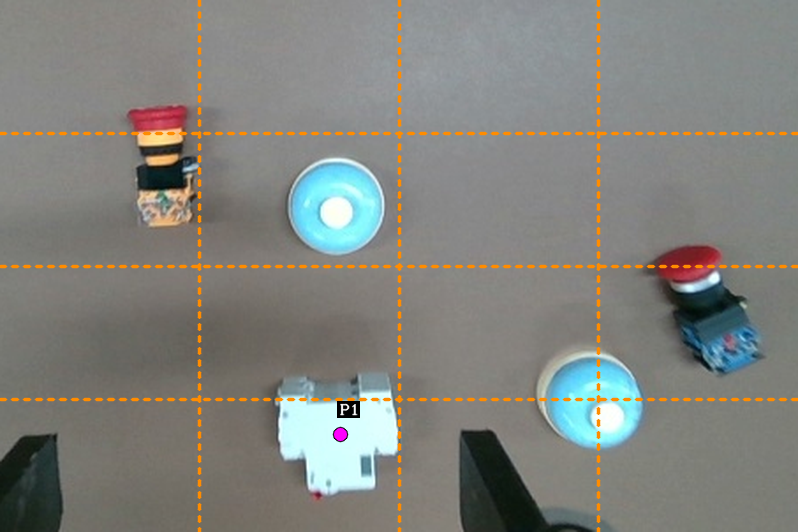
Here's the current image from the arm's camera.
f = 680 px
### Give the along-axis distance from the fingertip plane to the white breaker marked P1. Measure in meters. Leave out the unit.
0.266

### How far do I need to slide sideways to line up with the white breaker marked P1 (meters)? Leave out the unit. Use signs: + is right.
0.038

